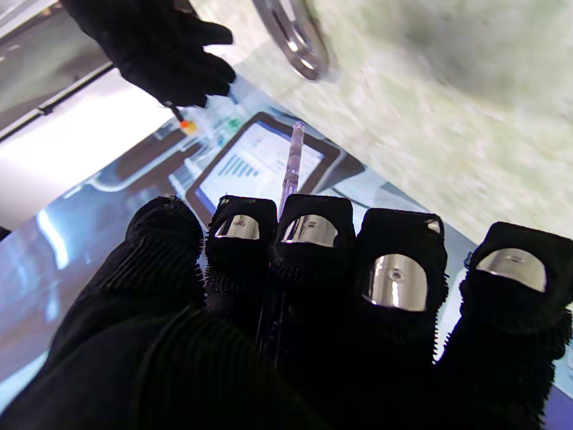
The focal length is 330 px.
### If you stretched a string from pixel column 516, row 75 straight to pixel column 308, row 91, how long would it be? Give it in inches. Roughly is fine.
I get 16 in.

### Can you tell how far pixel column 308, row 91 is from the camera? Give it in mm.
Pixel column 308, row 91 sits about 594 mm away.

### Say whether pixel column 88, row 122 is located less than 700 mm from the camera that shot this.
No

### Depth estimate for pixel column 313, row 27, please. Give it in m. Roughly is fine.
It's roughly 0.40 m from the lens.

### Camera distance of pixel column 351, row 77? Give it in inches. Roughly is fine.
17 in.

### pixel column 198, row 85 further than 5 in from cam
Yes

